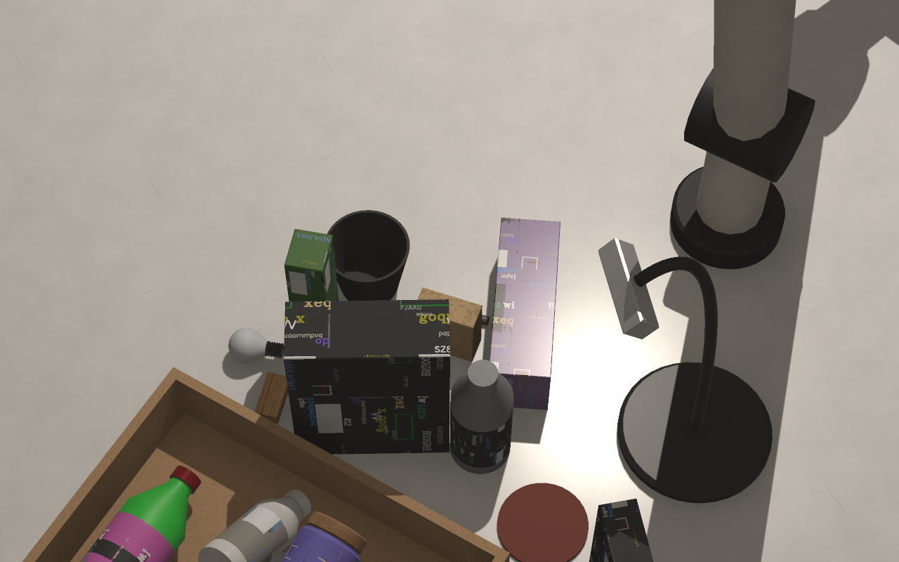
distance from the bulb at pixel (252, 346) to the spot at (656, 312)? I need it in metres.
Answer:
~0.44 m.
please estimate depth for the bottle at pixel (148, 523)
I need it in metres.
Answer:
~1.85 m.
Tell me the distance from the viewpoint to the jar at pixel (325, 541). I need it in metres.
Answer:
~1.79 m.
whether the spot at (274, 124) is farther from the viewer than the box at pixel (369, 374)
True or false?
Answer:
True.
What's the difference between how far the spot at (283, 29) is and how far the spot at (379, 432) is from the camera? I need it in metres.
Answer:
~0.34 m.
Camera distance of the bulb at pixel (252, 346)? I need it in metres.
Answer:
~2.00 m.
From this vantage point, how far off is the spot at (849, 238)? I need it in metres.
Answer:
~2.12 m.
